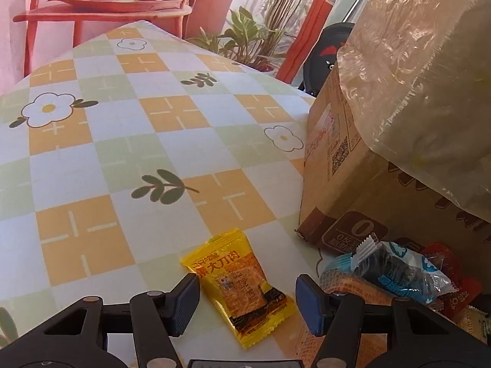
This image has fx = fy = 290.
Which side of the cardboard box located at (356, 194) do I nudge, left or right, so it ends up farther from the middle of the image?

Left

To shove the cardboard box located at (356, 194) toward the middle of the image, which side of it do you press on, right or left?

Right

